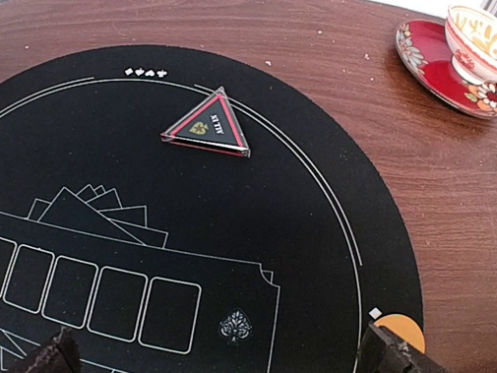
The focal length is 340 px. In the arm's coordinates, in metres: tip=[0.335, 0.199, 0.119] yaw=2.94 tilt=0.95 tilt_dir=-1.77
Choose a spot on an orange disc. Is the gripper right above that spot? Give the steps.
Orange disc: at (402, 325)
Going straight down, the gripper lands at: (224, 354)
Error right in the picture ≈ 0.119 m
Error up in the picture ≈ 0.007 m
Picture right, in the arm's axes = (cos(yaw), sin(yaw)) = (cos(2.94), sin(2.94)) = (-0.980, 0.200)
Picture up, in the arm's axes = (-sin(yaw), cos(yaw)) = (-0.200, -0.980)
Move = error right × picture right + error up × picture up = 0.119 × (-0.980, 0.200) + 0.007 × (-0.200, -0.980) = (-0.118, 0.017) m
Target = tip + move = (0.335, 0.199) + (-0.118, 0.017) = (0.217, 0.216) m
Distance to move = √((-0.118)² + 0.017²) = 0.119 m
Lined up (within 0.02 m)? 0.119 ≥ 0.02, so no
